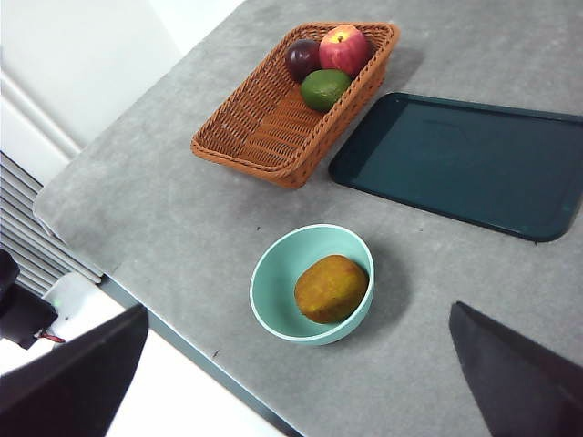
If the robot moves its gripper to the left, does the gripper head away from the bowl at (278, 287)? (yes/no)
no

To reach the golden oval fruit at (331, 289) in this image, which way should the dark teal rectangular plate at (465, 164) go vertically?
down

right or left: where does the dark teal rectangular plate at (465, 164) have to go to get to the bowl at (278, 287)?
left

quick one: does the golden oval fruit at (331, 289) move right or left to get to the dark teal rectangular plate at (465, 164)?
right

